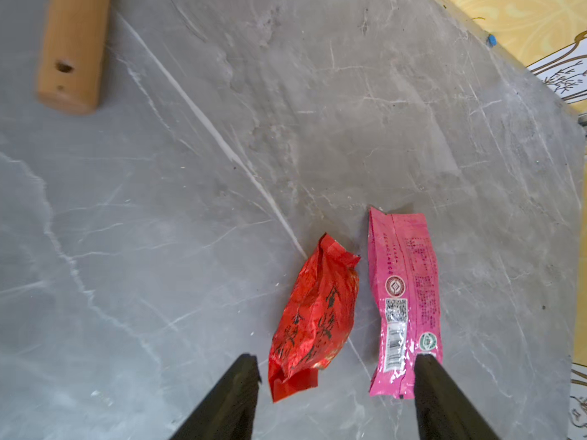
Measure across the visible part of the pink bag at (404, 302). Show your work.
Actual size ~ 5.0 cm
Opposite edges: (376, 303), (439, 302)
Size in the image = sqrt((439 - 376)**2 + (303 - 302)**2) = 63 px
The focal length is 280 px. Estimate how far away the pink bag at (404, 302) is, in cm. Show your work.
Distance from the camera = focal length * actual size / size in the image = 280 * 5.0 / 63 = 22.2 cm
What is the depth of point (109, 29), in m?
0.168
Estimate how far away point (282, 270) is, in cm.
20.8
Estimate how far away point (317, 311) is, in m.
0.175
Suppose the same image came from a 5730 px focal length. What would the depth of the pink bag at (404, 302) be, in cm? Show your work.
Distance from the camera = focal length * actual size / size in the image = 5730 * 5.0 / 63 = 454.8 cm
